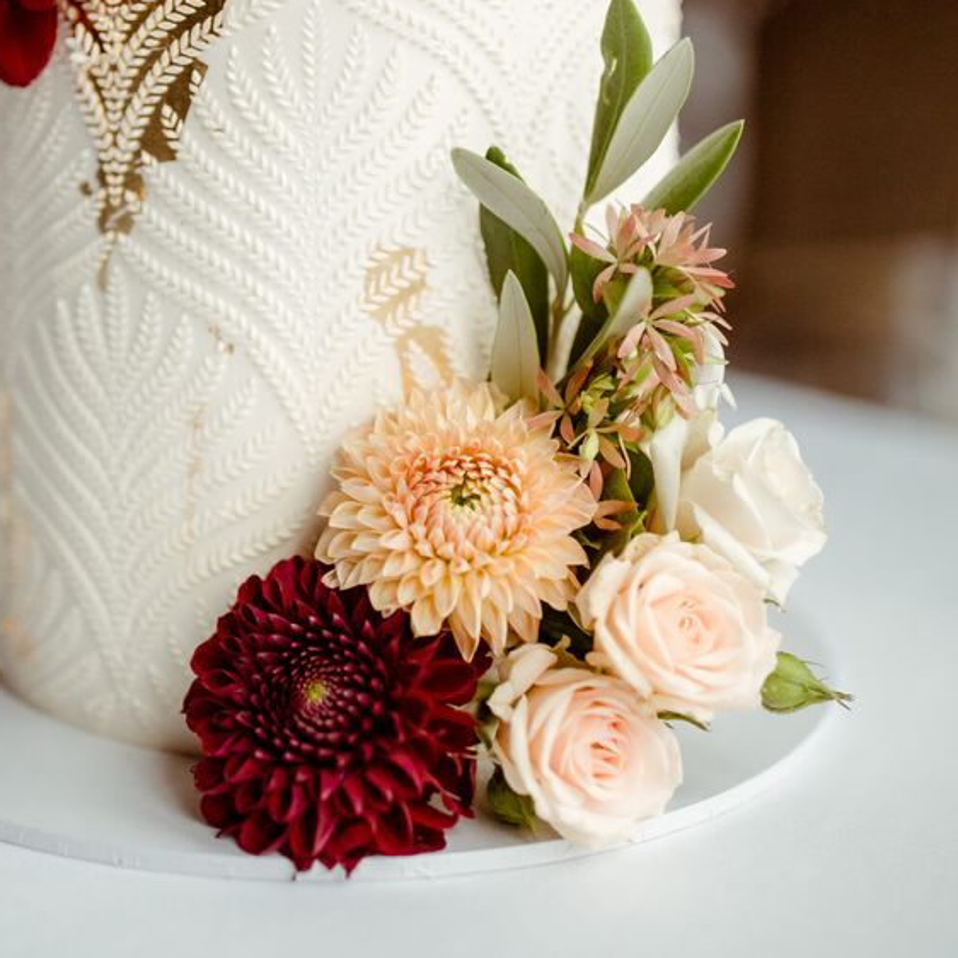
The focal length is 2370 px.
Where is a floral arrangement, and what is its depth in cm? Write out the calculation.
Position in the image: (527, 544)
Opposite edges: (350, 865), (738, 128)
Apparent span = √((738 - 350)² + (865 - 128)²) = 833 px
Real span ≈ 19.5 cm
Distance = focal length · real span / apparent span = 2370 · 19.5 / 833 = 55.5 cm
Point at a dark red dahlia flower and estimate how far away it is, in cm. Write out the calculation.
Position in the image: (328, 725)
Opposite edges: (222, 619), (444, 841)
Apparent span = √((444 - 222)² + (841 - 619)²) = 314 px
Real span ≈ 7.2 cm
Distance = focal length · real span / apparent span = 2370 · 7.2 / 314 = 54.3 cm
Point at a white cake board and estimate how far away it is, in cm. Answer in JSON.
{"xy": [142, 795], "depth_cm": 58.0}
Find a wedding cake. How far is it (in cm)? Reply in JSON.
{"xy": [256, 256], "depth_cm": 58.1}
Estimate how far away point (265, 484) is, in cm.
59.2
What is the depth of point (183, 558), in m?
0.602
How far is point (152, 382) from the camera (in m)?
0.598
